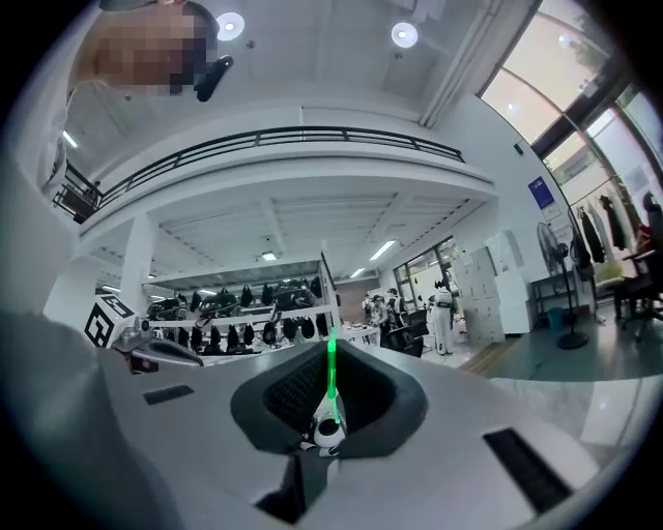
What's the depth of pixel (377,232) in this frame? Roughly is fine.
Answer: 303 centimetres
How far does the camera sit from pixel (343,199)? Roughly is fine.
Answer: 219 centimetres
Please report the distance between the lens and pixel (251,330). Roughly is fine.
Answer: 156 centimetres
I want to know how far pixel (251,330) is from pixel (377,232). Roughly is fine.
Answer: 271 centimetres
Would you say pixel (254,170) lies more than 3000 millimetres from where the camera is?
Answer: no
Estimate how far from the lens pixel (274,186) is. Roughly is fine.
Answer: 142 centimetres
